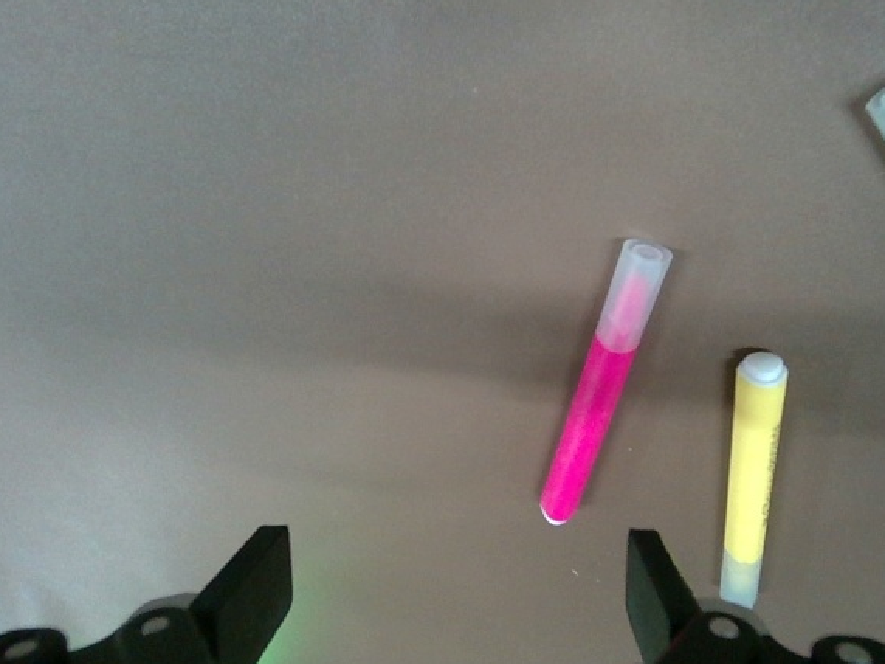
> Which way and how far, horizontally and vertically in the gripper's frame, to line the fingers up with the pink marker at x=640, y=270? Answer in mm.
right 56 mm, up 82 mm
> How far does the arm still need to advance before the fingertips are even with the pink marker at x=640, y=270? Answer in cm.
3.2 cm
